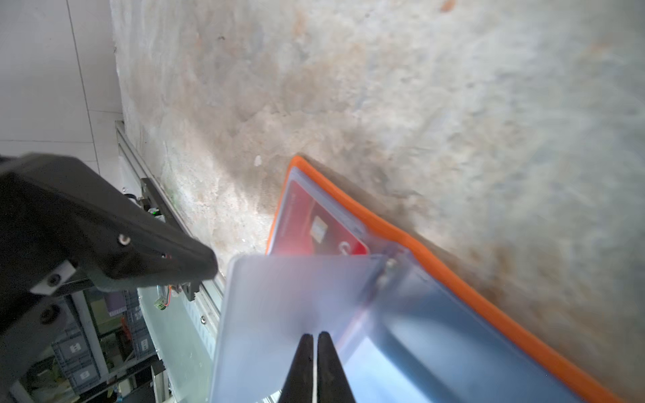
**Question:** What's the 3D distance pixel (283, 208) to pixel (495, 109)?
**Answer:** It's about 4 in.

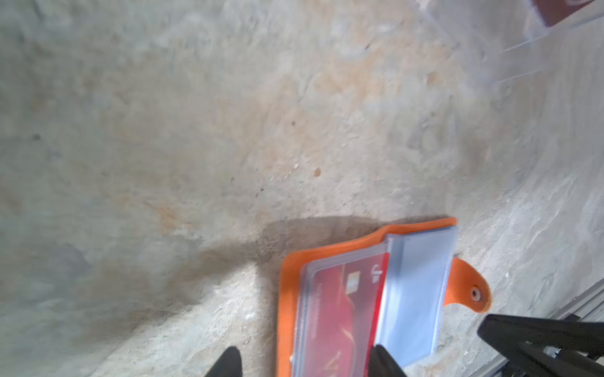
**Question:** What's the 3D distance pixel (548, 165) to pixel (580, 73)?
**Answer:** It's about 3 in.

